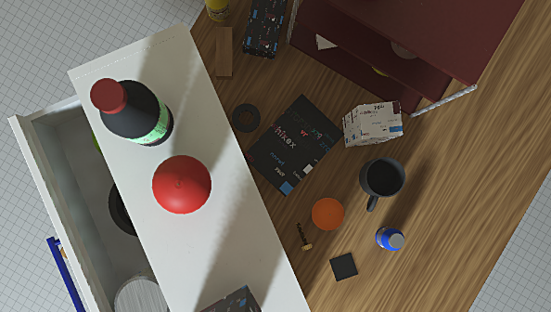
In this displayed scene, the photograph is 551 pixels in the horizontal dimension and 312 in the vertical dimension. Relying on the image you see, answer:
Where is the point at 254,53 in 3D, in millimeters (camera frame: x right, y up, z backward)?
(-45, 219, -1319)

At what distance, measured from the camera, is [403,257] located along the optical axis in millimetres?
1330

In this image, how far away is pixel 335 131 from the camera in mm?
1315

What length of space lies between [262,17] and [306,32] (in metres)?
0.111

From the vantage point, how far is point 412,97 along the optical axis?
1.334m

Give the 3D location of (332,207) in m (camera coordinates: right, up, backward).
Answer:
(0.118, -0.107, -1.268)

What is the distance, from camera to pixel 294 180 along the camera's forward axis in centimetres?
130.6

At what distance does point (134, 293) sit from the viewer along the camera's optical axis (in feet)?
2.568

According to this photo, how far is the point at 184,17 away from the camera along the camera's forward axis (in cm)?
197.3

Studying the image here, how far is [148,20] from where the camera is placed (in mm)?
1968

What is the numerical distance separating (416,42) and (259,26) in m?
0.414

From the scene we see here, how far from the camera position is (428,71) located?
45.27 inches

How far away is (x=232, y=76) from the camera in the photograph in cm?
129.8

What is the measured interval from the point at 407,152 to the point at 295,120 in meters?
0.256

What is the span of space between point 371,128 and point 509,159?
40.0cm

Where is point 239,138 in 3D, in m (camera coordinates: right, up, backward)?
(-0.078, 0.037, -1.330)

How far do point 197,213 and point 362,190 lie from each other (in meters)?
0.633
